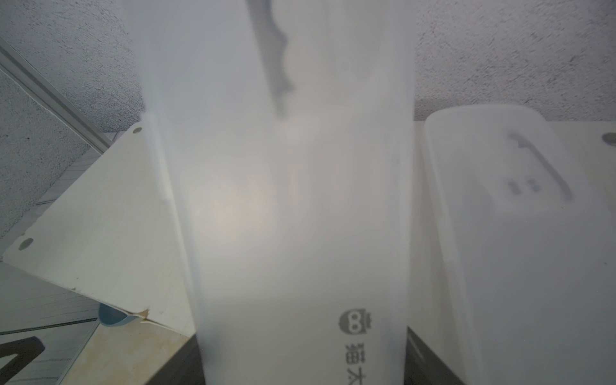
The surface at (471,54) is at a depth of 24.2 cm.
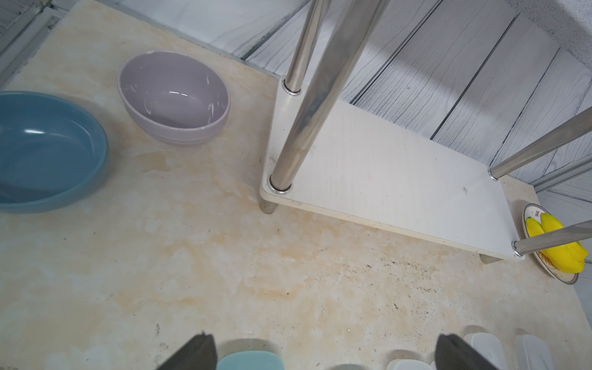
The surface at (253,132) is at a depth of 38.9 cm.
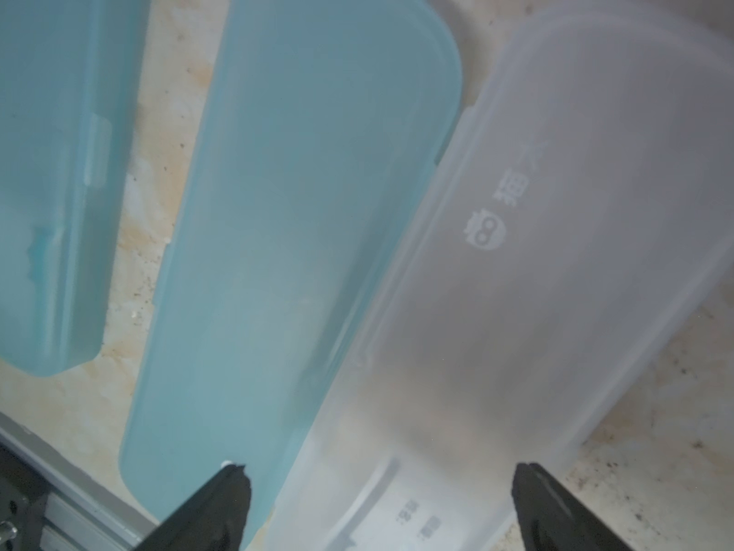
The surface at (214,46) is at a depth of 11.6 cm.
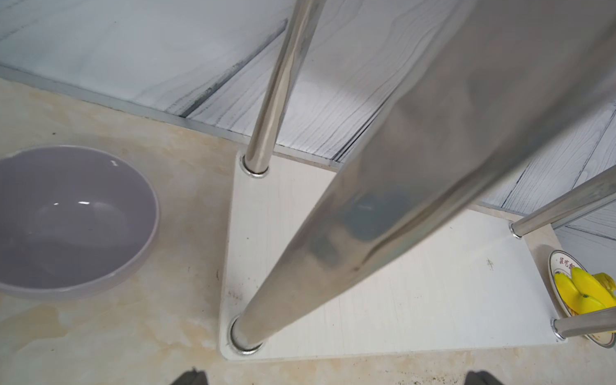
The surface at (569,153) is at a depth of 51.9 cm.
